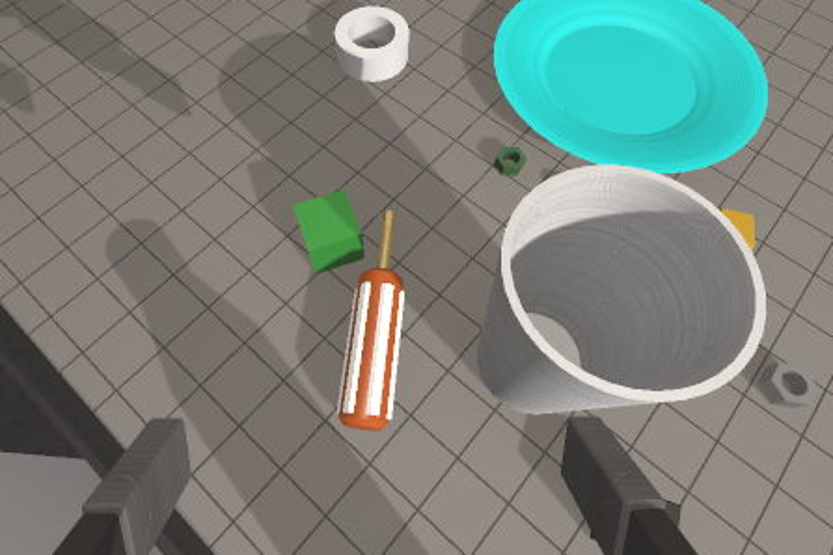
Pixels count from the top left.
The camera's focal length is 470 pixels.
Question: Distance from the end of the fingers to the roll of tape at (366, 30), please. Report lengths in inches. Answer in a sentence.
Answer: That's about 12.5 inches.

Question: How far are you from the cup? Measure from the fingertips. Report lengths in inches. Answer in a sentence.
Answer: The gap is 5.8 inches.

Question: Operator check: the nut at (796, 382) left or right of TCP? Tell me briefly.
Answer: Right!

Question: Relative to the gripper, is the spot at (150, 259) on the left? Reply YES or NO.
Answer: YES

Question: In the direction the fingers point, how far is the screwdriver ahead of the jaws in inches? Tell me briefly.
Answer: 4.7 inches in the pointing direction.

